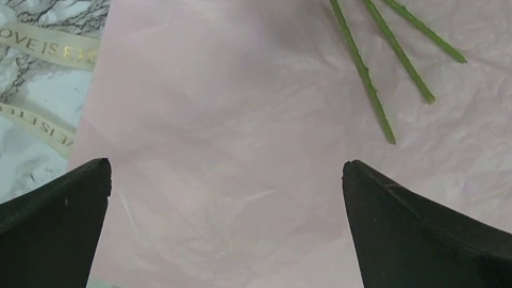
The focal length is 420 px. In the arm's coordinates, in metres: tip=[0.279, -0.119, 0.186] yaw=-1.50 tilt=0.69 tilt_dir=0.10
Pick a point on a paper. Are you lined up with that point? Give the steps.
Paper: pixel (229, 113)
Going straight down, the gripper lands at: (239, 98)
Offset right in the picture: about -0.008 m
Offset up in the picture: about -0.011 m
Picture right, in the arm's axes = (cos(yaw), sin(yaw)) = (cos(-1.50), sin(-1.50)) = (0.071, -0.997)
Picture up, in the arm's axes = (-sin(yaw), cos(yaw)) = (0.997, 0.071)
Move = offset right * picture right + offset up * picture up = -0.008 * (0.071, -0.997) + (-0.011) * (0.997, 0.071) = (-0.012, 0.007) m
Target = tip + move = (0.279, -0.119) + (-0.012, 0.007) = (0.267, -0.112) m
Distance to move = sqrt((-0.012)^2 + 0.007^2) = 0.014 m
Lined up (within 0.02 m)? 0.014 < 0.02, so yes
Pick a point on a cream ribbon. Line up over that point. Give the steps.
Cream ribbon: pixel (72, 51)
Going straight down, the gripper lands at: (239, 98)
Offset right in the picture: about -0.125 m
Offset up in the picture: about 0.036 m
Picture right, in the arm's axes = (cos(yaw), sin(yaw)) = (cos(-1.50), sin(-1.50)) = (0.071, -0.997)
Picture up, in the arm's axes = (-sin(yaw), cos(yaw)) = (0.997, 0.071)
Move = offset right * picture right + offset up * picture up = -0.125 * (0.071, -0.997) + 0.036 * (0.997, 0.071) = (0.027, 0.127) m
Target = tip + move = (0.279, -0.119) + (0.027, 0.127) = (0.306, 0.008) m
Distance to move = sqrt(0.027^2 + 0.127^2) = 0.130 m
Lined up to begin with (within 0.02 m)? 0.130 >= 0.02, so no
